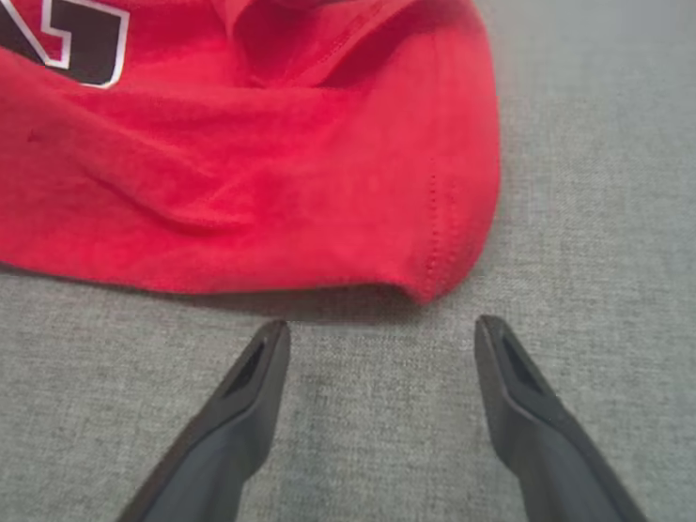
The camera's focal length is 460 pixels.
<question>From the camera's point of view, which is nearer: pixel column 47, row 365 or pixel column 366, row 514?</question>
<answer>Pixel column 366, row 514.</answer>
<question>What's the range from the camera to pixel column 171, row 235? Use m. Round it.</question>
<answer>0.15 meters.</answer>
<question>Estimate depth: pixel column 250, row 306. Use m. Round it.</question>
<answer>0.14 meters.</answer>
<question>What distance separates pixel column 84, row 95 from the camera? Use m. Round it.</question>
<answer>0.15 meters.</answer>
<question>How far away from the viewer does pixel column 354, row 89 sit? Use m. Round it.</question>
<answer>0.16 meters.</answer>
